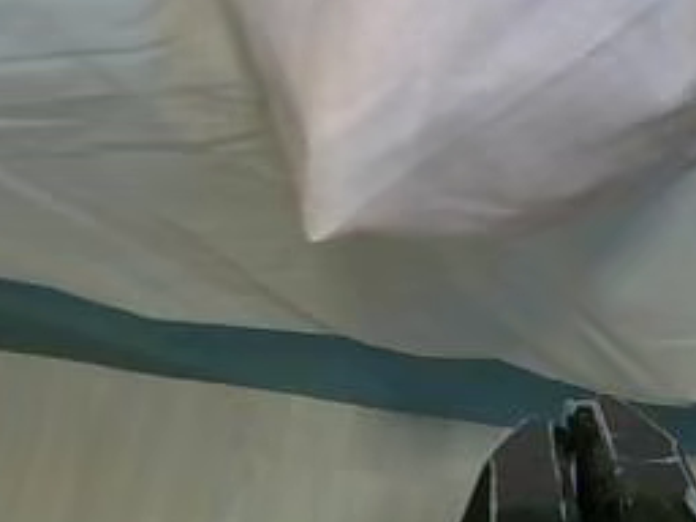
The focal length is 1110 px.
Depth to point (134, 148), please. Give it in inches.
Somewhere near 17.4 inches.
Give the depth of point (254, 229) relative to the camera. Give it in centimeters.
Close to 46.3 centimeters.
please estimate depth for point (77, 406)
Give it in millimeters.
Roughly 839 millimeters from the viewpoint.
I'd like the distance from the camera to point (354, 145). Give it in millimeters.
It's 219 millimeters away.
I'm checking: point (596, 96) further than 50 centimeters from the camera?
no
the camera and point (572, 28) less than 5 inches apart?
no
